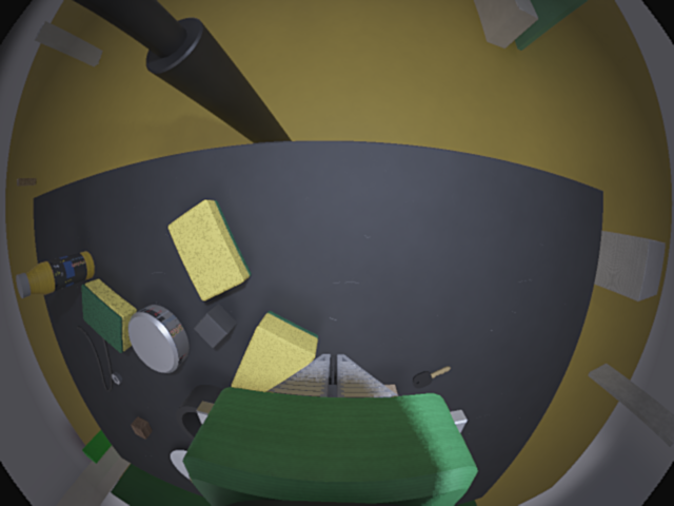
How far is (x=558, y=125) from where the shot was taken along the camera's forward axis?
0.89 meters

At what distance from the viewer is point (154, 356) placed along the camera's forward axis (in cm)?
22.4

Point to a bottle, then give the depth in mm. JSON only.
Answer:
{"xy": [65, 270], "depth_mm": 187}

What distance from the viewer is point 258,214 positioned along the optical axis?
0.23m

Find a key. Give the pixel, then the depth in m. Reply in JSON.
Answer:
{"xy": [427, 377], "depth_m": 0.256}

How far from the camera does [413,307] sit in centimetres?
24.3

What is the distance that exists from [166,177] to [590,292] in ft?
2.02

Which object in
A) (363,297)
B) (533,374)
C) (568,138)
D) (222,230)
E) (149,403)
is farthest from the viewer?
(568,138)

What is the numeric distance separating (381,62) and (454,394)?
1234mm

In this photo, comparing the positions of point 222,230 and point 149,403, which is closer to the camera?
point 222,230

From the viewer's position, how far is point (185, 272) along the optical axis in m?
0.24

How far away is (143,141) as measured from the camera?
3.123ft

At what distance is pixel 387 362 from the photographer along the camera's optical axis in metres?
0.26

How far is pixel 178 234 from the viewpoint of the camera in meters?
0.21

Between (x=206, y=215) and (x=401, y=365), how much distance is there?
0.26 metres

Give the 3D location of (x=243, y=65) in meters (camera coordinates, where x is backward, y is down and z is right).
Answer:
(-0.891, -0.905, -0.451)

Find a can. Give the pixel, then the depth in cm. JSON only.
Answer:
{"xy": [158, 338], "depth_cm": 21.9}

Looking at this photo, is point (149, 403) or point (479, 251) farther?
point (149, 403)

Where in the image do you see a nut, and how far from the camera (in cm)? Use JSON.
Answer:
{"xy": [117, 377], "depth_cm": 26.9}

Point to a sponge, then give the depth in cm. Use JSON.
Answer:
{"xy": [275, 353], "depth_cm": 21.1}

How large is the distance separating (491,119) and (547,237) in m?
1.06

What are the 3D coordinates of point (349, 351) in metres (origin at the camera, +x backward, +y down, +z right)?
(-0.253, 0.107, 0.013)

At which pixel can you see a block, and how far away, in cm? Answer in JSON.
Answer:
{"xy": [215, 325], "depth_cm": 21.9}
